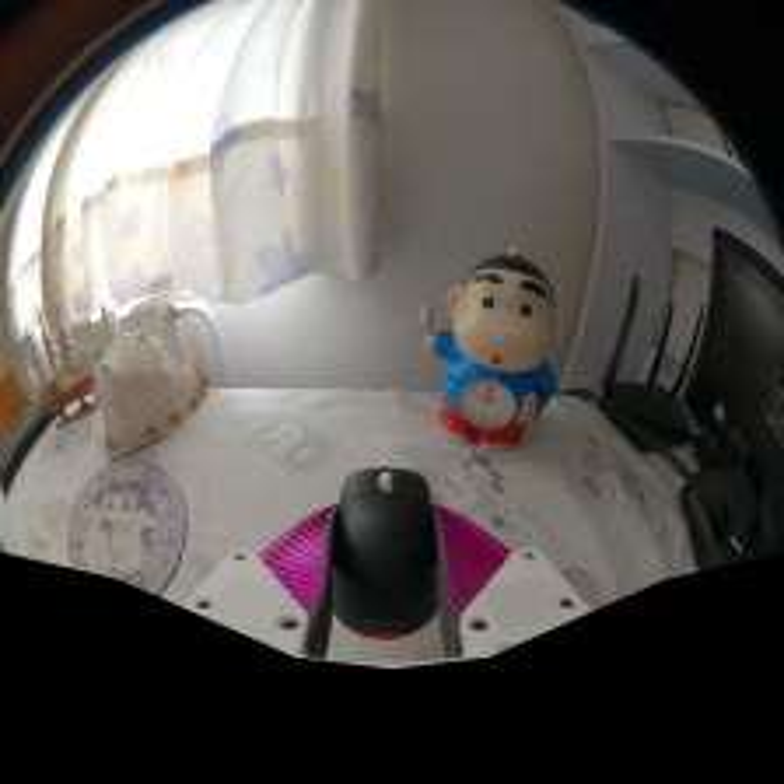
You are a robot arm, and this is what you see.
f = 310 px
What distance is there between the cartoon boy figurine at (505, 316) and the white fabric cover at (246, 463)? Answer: ~0.319 m.
